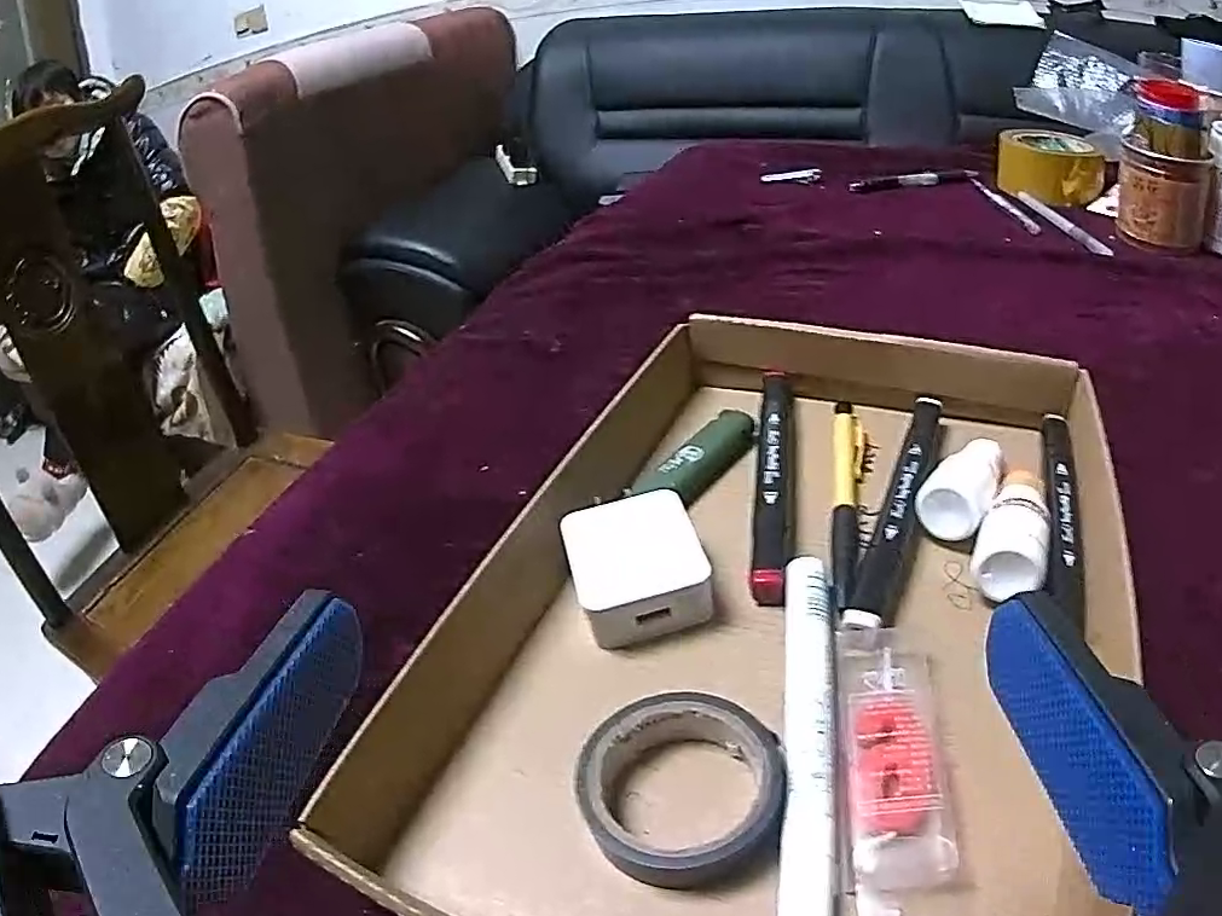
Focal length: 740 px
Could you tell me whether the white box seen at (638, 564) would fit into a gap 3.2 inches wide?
Yes.
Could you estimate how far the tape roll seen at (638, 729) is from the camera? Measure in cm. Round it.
20 centimetres from the camera.
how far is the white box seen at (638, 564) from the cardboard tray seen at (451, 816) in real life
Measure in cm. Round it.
The distance is about 10 centimetres.
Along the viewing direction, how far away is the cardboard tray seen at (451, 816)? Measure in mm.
Somewhere near 188 millimetres.
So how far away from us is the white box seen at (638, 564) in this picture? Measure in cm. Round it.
24 centimetres.
